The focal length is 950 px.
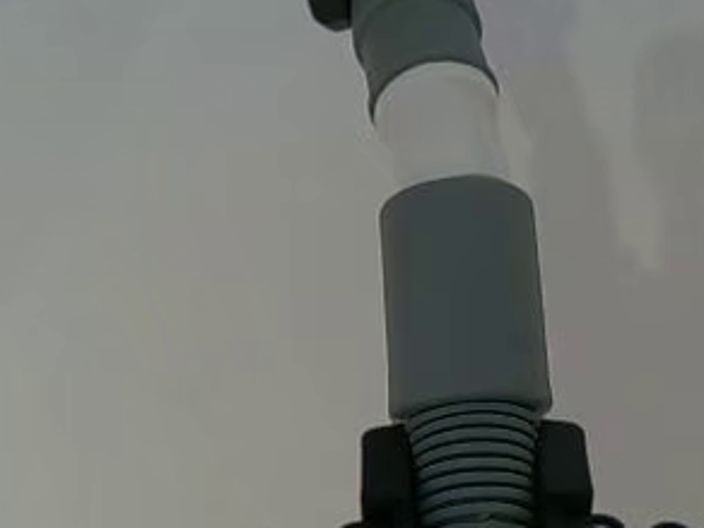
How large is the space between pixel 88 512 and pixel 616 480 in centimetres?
17.2

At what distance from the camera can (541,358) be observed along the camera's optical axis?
16.4 centimetres

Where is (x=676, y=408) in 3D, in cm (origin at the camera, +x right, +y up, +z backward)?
(11.5, -5.1, -32.4)

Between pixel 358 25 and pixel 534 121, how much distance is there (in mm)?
179

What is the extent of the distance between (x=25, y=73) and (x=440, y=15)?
19.6cm

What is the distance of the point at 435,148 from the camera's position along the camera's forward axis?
0.576ft

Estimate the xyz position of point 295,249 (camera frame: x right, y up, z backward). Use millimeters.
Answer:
(-18, 4, -318)

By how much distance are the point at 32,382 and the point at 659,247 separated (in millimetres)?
220

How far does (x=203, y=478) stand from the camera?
0.968 feet

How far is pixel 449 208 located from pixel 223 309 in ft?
0.506

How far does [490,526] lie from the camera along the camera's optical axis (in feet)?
0.494

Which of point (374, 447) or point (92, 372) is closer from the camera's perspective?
point (374, 447)

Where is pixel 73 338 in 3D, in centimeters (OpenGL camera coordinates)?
(-8.7, -2.4, -30.6)

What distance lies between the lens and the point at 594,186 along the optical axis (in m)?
0.347

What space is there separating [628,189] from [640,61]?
0.054 metres

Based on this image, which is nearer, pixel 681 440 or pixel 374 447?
pixel 374 447

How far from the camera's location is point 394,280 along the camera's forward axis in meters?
0.171

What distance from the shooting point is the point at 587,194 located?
1.135ft

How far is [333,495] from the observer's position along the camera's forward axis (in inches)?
11.67

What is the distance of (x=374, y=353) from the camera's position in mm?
312

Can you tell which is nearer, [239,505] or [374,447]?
[374,447]
